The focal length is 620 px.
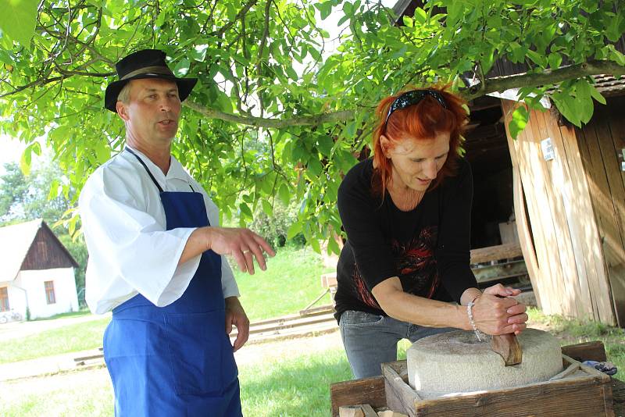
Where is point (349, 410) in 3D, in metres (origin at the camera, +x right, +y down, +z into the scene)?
(0.11, 0.61, 1.89)

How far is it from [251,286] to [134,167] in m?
17.4

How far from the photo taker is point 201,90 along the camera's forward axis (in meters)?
3.13

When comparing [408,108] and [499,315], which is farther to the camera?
[408,108]

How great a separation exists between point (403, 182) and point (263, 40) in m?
1.84

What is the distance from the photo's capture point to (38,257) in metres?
33.4

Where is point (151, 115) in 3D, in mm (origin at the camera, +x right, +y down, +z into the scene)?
(-620, -356, 2398)

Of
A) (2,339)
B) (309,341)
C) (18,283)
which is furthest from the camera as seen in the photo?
(18,283)

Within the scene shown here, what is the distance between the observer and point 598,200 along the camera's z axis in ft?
21.3

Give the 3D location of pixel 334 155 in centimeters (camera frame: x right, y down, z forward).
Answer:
(13, -30, 352)

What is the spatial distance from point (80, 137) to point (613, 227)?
539cm

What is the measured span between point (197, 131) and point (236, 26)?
80 centimetres

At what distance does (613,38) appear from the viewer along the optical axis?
113 inches

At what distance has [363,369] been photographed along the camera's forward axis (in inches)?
97.7

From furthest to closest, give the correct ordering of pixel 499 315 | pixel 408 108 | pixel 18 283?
pixel 18 283 > pixel 408 108 > pixel 499 315

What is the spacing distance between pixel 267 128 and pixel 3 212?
217 feet

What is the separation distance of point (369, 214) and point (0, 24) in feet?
5.09

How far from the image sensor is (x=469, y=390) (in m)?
1.68

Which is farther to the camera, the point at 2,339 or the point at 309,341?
the point at 2,339

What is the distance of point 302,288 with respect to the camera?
694 inches

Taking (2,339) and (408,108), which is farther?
(2,339)

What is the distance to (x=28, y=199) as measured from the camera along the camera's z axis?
6294cm

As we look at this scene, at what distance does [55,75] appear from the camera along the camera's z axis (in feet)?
13.8
